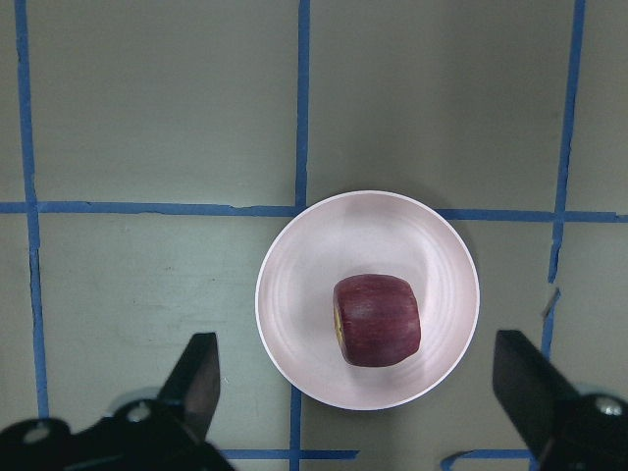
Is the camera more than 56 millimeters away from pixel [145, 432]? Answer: yes
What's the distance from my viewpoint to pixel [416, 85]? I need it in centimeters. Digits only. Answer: 40.7
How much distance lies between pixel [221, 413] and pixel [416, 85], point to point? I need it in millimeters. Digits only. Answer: 356
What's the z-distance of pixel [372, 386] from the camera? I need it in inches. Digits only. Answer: 16.8
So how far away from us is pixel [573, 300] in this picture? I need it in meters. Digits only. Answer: 0.439
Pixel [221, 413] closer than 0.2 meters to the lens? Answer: no
